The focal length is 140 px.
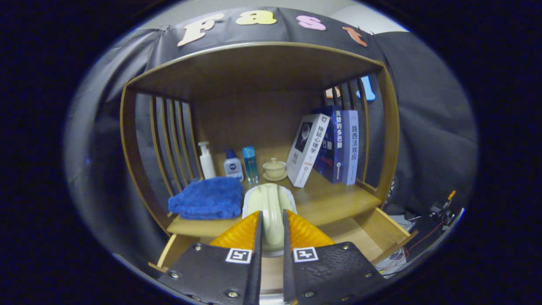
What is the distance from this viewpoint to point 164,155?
0.292 meters

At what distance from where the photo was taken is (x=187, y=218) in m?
0.263

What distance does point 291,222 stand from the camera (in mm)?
110

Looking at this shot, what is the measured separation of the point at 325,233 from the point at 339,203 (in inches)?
4.74

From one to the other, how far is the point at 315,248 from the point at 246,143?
507 mm

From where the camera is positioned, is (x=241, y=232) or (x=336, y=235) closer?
(x=241, y=232)

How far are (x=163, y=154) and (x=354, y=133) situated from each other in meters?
0.513

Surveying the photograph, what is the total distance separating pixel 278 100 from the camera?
1.707ft

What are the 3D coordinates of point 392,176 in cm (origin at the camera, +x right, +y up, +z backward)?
(27.5, -5.9, -22.8)

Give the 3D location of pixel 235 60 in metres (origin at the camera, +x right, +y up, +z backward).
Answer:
(-0.069, 0.207, -0.214)

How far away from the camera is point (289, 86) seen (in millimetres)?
458

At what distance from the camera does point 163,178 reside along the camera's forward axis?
0.909ft

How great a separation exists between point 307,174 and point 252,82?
360 mm

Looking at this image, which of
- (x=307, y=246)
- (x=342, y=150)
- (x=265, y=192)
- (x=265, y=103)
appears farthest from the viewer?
(x=265, y=103)

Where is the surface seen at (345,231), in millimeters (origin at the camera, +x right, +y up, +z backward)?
(213, -258, -301)

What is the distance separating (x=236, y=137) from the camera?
20.96 inches

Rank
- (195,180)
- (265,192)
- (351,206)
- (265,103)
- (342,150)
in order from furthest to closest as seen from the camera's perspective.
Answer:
1. (265,103)
2. (195,180)
3. (342,150)
4. (351,206)
5. (265,192)

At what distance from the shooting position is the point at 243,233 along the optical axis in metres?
0.088

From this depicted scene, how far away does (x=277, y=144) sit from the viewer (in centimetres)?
55.6

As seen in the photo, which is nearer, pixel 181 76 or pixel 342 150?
pixel 181 76

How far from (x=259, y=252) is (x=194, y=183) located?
359 millimetres

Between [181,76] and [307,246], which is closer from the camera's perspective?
[307,246]

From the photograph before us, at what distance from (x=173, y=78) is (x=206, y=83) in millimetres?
111
